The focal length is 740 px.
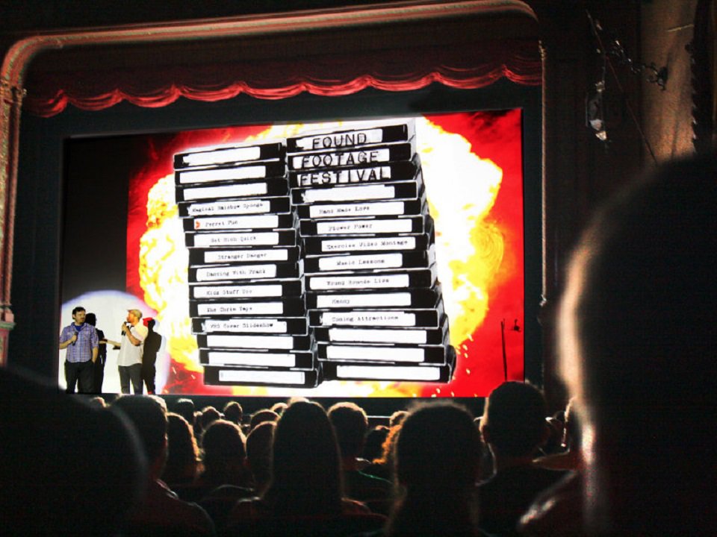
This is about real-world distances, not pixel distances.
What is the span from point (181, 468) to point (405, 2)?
4879mm

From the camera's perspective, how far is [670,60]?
4723mm

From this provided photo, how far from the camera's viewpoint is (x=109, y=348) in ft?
21.0

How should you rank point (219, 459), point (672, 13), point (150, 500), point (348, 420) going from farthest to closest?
point (672, 13), point (348, 420), point (219, 459), point (150, 500)

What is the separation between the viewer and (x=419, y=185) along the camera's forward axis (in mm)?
5945

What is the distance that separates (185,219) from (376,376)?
2.14 metres

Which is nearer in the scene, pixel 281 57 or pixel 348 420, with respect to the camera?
pixel 348 420

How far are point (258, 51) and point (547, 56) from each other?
8.01 feet

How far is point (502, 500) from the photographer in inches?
63.9

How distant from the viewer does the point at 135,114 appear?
670 centimetres

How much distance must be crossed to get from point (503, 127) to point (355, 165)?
1.23m

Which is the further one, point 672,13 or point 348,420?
point 672,13

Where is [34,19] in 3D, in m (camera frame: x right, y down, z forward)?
(-2.83, -2.18, 6.50)

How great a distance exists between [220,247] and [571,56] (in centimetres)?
322

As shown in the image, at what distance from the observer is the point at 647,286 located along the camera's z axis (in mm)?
280

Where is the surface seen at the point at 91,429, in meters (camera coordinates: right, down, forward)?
(-0.14, 0.08, 0.39)

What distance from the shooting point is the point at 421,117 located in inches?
241

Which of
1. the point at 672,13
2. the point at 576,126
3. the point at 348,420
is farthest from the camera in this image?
the point at 576,126

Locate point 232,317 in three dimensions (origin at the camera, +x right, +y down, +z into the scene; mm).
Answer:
(-1061, 412, 6277)

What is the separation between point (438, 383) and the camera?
5.86 meters

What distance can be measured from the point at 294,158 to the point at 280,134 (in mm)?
308

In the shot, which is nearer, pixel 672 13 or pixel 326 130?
pixel 672 13

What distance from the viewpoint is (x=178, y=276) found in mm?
6457
